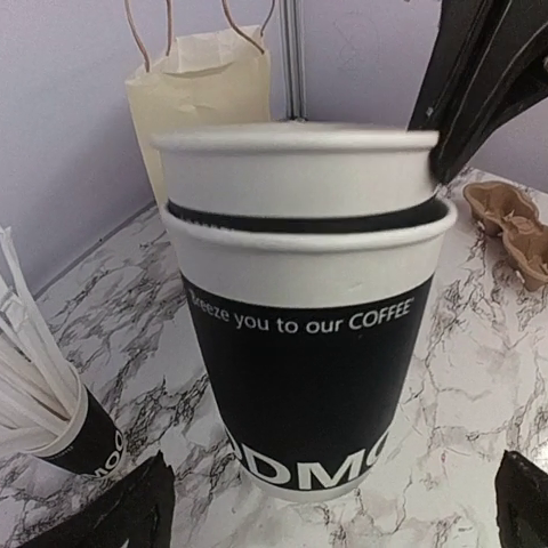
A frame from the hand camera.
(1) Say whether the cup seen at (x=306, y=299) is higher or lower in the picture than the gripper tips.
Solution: higher
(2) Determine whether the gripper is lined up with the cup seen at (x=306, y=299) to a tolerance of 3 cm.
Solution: no
